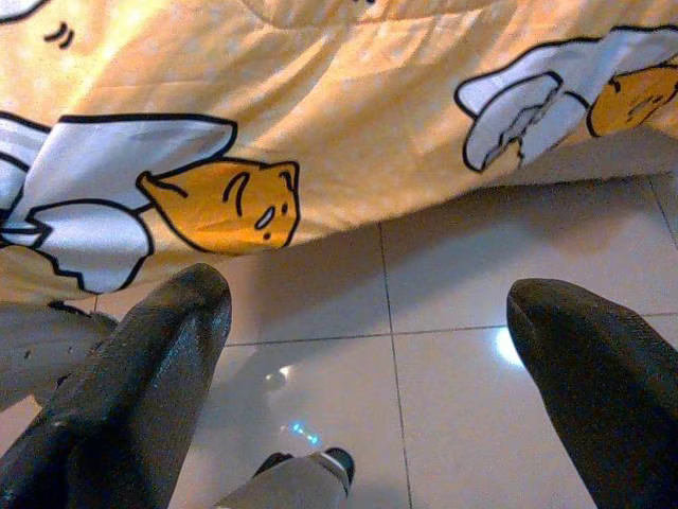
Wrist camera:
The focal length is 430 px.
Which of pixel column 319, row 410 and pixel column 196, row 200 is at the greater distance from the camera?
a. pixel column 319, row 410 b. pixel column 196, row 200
a. pixel column 319, row 410

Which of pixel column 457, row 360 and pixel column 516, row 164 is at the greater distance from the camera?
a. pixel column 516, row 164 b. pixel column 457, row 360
b. pixel column 457, row 360

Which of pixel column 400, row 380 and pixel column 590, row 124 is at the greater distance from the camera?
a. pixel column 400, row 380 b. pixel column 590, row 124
a. pixel column 400, row 380

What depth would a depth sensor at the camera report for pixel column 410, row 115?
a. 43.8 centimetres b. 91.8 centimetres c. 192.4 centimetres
a. 43.8 centimetres

